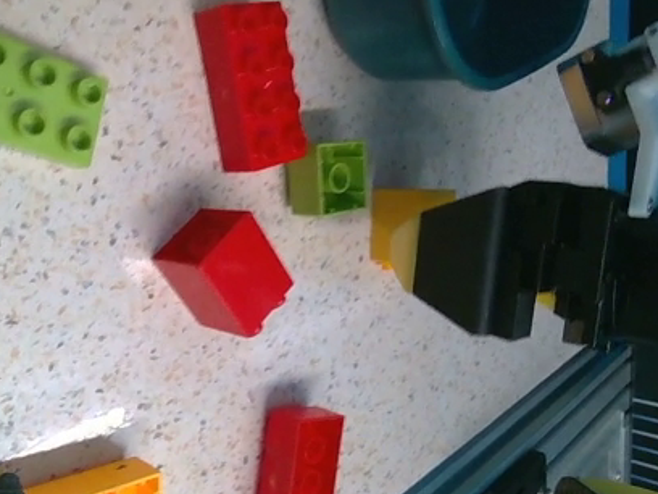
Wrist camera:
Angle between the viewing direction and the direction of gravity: 48 degrees
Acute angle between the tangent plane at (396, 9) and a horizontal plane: 85 degrees
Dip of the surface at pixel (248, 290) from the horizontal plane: 0 degrees
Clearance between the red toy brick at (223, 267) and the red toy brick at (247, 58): 19 millimetres
